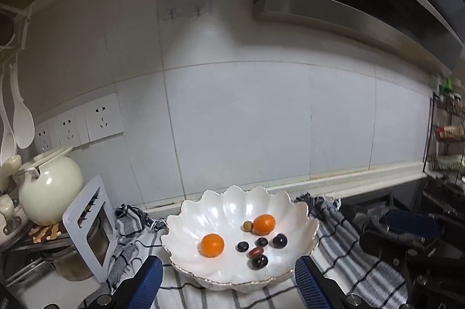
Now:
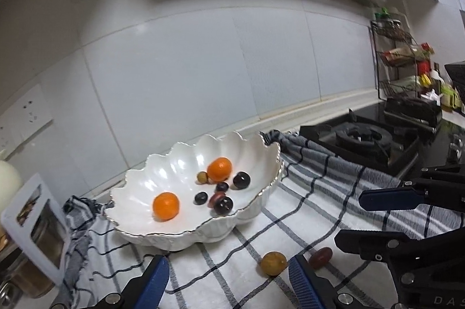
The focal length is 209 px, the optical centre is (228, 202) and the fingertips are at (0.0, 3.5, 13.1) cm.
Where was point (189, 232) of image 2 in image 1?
[231, 285]
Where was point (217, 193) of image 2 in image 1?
[257, 248]
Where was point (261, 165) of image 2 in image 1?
[299, 233]
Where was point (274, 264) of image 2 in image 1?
out of view
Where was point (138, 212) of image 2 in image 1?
[187, 243]
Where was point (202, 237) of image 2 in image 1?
[237, 288]
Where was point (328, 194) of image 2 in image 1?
[344, 274]
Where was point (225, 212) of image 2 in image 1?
[260, 267]
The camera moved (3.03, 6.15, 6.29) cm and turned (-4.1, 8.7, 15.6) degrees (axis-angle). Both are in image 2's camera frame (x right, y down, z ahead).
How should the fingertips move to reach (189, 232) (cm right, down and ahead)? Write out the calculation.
Same point in image 1: (231, 285)
Lens distortion: too large to triangulate
Depth ~ 21.1 cm
Right of the camera = (x - centre x) * depth / focal length = (189 - 228) * 21.1 / 209 = -3.9 cm
Down from the camera = (y - centre y) * depth / focal length = (232 - 202) * 21.1 / 209 = 3.0 cm
Offset = (right, down, depth) - fingertips = (-3.9, 3.0, 21.1) - (0.0, 3.5, 13.1) = (-3.9, -0.5, 8.0) cm
Between the fingers? no
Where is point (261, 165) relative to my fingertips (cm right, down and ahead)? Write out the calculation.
Same point in image 1: (299, 233)
Lens distortion: small
Corrected for the turn = (299, 233) rotated by (4.1, -8.7, -15.6) degrees = (269, 202)
Shift in y = 202 - 165 = 37 px
Pixels from centre = 202 - 202 = 0 px
Depth = (focal length * move down - pixels from centre * move ahead) / shift = (209 * 6.15 - 0 * 6.29) / 37 = (1285.35 - 0) / 37 = 1285.35 / 37 = 34.7 cm
Right of the camera ~ 5.7 cm
Down from the camera ~ -6.3 cm
Offset = (right, down, depth) - fingertips = (5.7, -6.3, 34.7) - (0.0, 3.5, 13.1) = (5.7, -9.8, 21.6) cm
Between the fingers? no
